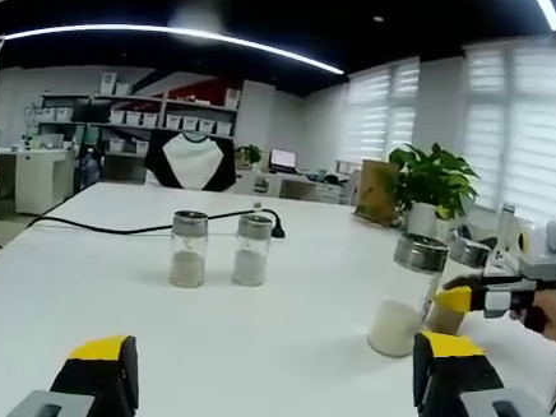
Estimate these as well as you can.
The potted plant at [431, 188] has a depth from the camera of 853mm.
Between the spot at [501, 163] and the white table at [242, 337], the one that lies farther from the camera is the spot at [501, 163].
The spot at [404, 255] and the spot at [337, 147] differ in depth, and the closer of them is the spot at [404, 255].
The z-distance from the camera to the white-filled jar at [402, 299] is 224mm.
